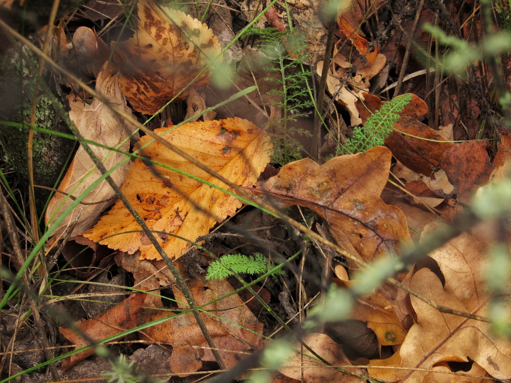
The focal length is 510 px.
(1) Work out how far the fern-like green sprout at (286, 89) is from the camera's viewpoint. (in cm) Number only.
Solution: 24.9
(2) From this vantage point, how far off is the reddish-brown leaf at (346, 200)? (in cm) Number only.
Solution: 24.0
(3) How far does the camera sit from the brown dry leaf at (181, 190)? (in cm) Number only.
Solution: 26.1
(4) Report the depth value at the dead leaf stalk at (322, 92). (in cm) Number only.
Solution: 23.4
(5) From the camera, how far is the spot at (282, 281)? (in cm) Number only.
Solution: 25.6
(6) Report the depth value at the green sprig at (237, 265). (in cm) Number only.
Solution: 23.9
